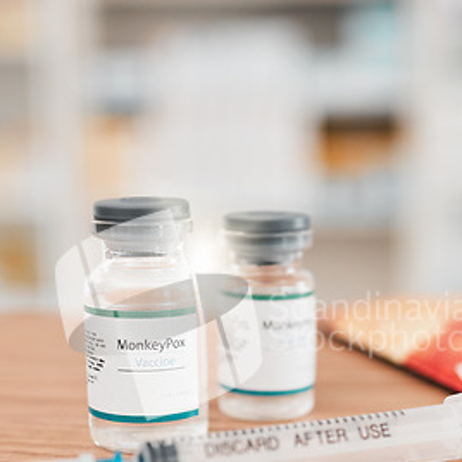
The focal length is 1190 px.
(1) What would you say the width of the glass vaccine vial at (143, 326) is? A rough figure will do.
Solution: 1 in
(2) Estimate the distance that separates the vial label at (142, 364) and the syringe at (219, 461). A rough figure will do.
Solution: 1 in
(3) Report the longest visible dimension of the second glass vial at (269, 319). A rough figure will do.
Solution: 2 in
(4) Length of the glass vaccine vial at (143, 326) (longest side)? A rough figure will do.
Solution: 2 in
